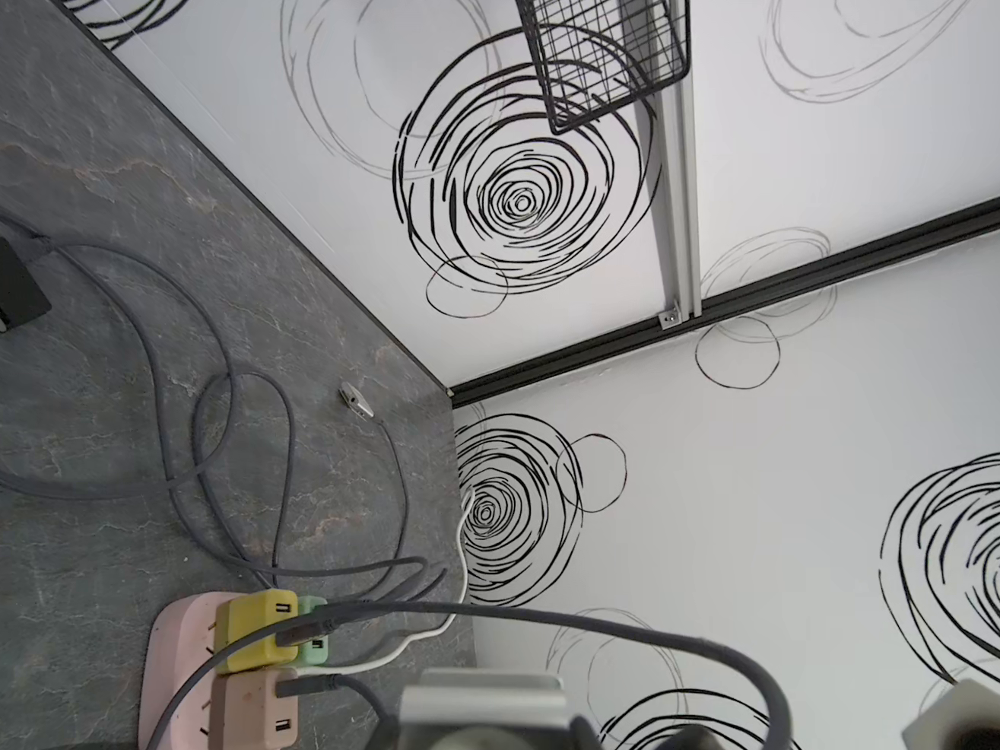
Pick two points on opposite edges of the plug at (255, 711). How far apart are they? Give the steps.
Physical size: about 5.1 cm
Edges: (209, 718), (297, 706)
Size in pixels = sqrt((297 - 209)^2 + (718 - 706)^2) = 89 px
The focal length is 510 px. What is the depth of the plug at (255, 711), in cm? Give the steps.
Distance from the camera = focal length * physical size / size in pixels = 510 * 5.1 / 89 = 29.2 cm
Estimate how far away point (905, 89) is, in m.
0.540
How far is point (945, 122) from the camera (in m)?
0.580
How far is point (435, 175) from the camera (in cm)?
57.0
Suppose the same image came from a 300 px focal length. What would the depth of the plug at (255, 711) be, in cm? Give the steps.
Distance from the camera = focal length * physical size / size in pixels = 300 * 5.1 / 89 = 17.2 cm
